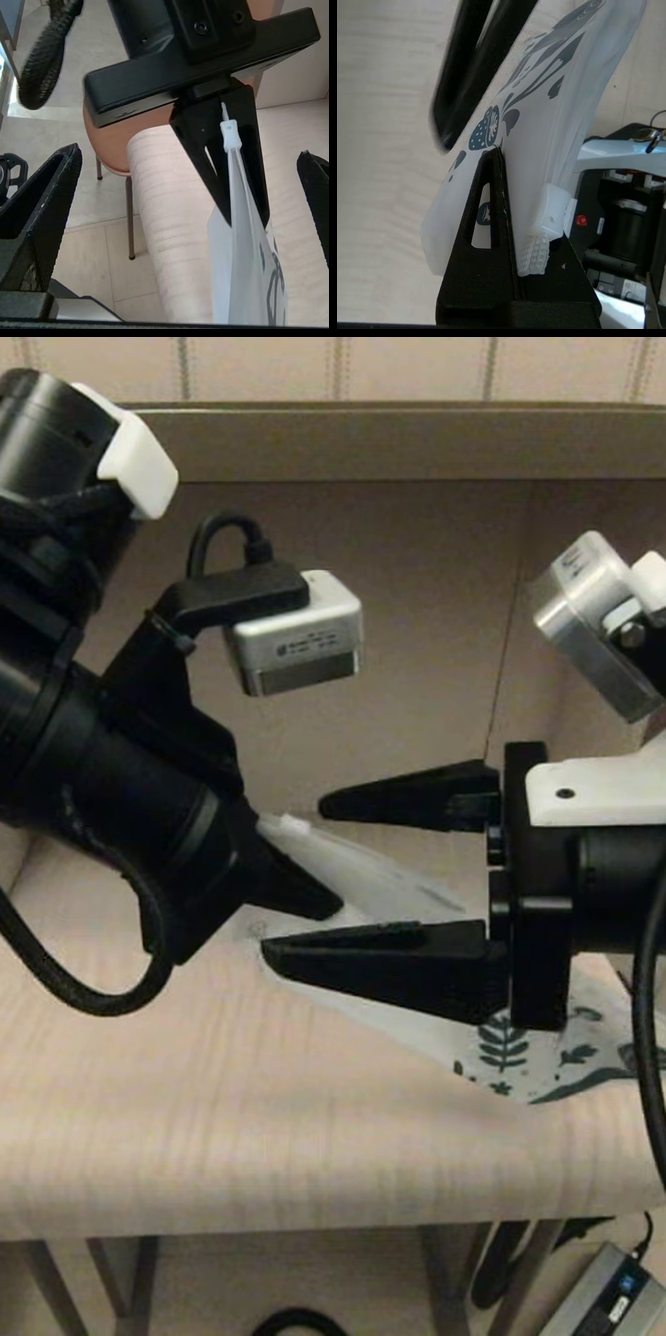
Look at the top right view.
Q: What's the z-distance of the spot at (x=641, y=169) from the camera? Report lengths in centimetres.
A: 80.5 cm
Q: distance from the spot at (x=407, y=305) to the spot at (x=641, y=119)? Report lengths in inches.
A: 41.7 in
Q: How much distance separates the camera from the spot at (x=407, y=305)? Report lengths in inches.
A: 9.9 in
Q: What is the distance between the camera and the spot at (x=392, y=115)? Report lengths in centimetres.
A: 28.1 cm
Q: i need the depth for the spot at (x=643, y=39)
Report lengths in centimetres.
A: 113.9 cm
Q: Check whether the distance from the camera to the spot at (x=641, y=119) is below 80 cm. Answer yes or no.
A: no
